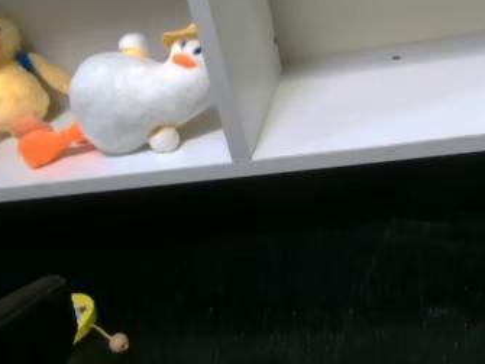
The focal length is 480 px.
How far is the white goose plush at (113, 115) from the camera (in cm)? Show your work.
Physical size ≈ 7.5 cm
Opposite edges: (104, 52), (119, 152)
Size in the image = √((119 − 104)² + (152 − 52)²) = 101 px
Depth = focal length × physical size / size in the image = 480 × 7.5 / 101 = 35.6 cm
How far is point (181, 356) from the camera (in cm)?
30.0
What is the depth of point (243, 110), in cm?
32.0
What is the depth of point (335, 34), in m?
0.482
